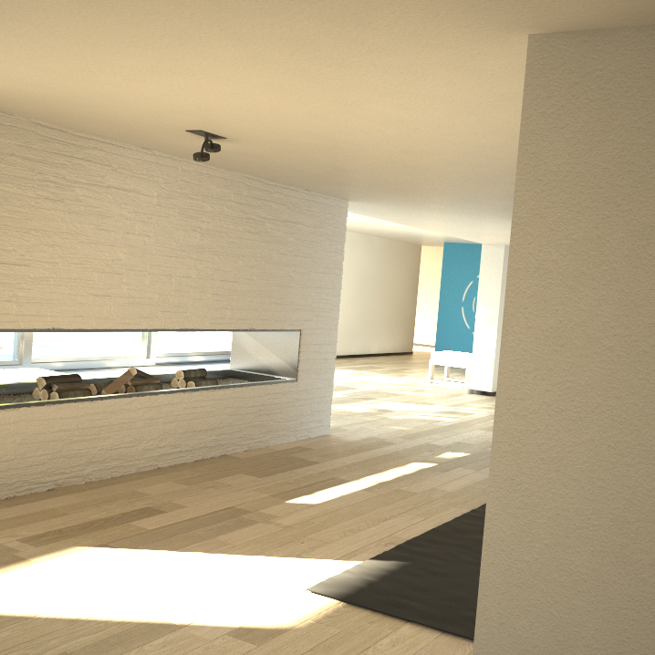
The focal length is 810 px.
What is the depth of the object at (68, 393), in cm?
481.6
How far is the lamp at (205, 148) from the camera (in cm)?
413.6
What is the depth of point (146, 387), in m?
5.284
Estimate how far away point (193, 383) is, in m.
5.785
